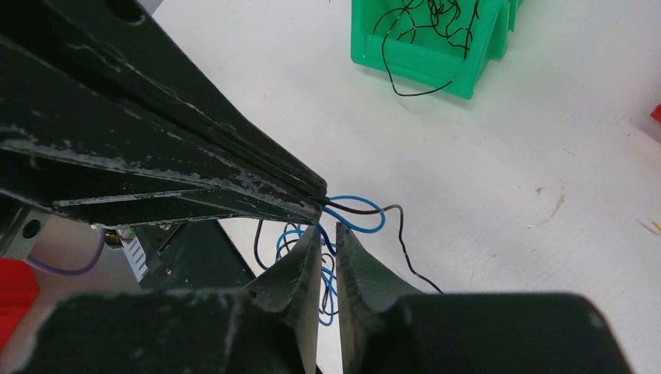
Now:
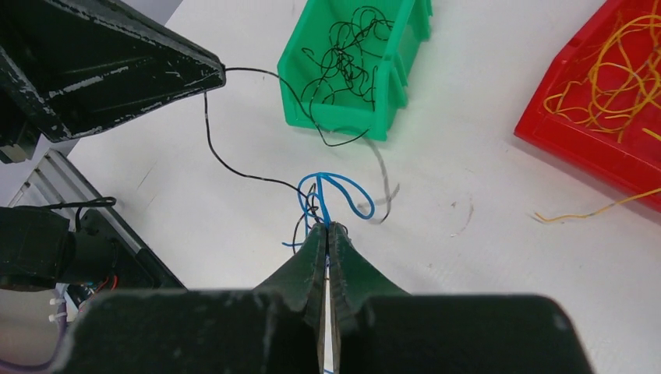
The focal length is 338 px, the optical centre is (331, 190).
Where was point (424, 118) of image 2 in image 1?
[523, 76]
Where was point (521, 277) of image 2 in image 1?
[608, 294]
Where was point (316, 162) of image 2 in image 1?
[378, 112]
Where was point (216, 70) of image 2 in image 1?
moved
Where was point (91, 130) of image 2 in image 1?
moved
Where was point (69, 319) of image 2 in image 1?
[112, 231]
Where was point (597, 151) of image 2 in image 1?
out of view
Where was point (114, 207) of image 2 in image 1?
hidden
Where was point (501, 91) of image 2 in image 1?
[642, 53]
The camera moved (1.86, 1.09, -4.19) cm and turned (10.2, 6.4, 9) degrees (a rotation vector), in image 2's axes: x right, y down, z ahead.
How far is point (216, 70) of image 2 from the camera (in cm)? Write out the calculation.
Same point in image 1: it moved, so can't triangulate
Depth ≈ 18.0 cm
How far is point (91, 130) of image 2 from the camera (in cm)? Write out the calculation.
Same point in image 1: it moved, so can't triangulate
Depth ≈ 16.3 cm
